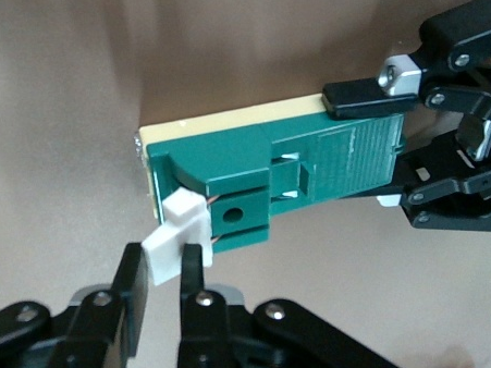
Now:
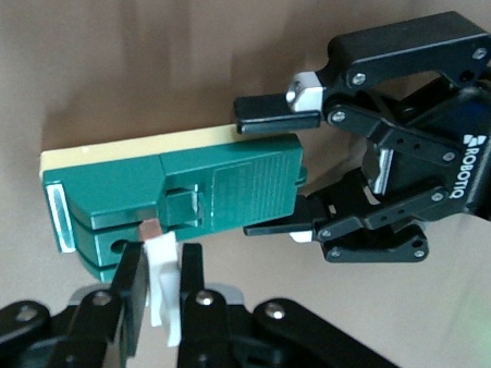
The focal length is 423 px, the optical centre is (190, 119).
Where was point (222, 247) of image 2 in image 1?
[307, 221]
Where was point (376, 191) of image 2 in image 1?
[478, 155]
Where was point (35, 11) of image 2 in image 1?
out of view
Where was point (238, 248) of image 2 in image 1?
[323, 222]
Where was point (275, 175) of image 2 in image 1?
[376, 142]
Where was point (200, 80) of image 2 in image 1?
[296, 47]
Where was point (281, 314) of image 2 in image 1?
on the gripper
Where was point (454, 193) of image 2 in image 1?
out of view
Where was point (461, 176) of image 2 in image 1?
out of view
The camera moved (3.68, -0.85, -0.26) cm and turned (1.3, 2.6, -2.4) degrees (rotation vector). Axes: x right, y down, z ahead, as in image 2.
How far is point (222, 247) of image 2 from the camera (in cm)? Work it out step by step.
Same point in image 1: (307, 221)
Lens distortion: small
Without the rotation = (307, 221) rotated by (-1.3, -2.6, 2.4) degrees = (283, 234)
Parallax in x = 283 − 222 = 61 px
Pixels from centre = 283 − 190 = 93 px
Depth = (focal length × move right − pixels from centre × move ahead) / parallax = (423 × 3.68 − 93 × (-0.26)) / 61 = (1556.64 − (-24.18)) / 61 = 1580.82 / 61 = 25.9 cm
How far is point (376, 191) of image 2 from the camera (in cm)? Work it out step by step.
Same point in image 1: (478, 155)
Lens distortion: small
Without the rotation = (478, 155) rotated by (-1.3, -2.6, 2.4) degrees = (450, 175)
Parallax in x = 450 − 376 = 74 px
Pixels from centre = 450 − 190 = 260 px
Depth = (focal length × move right − pixels from centre × move ahead) / parallax = (423 × 3.68 − 260 × (-0.26)) / 74 = (1556.64 − (-67.6)) / 74 = 1624.24 / 74 = 21.9 cm
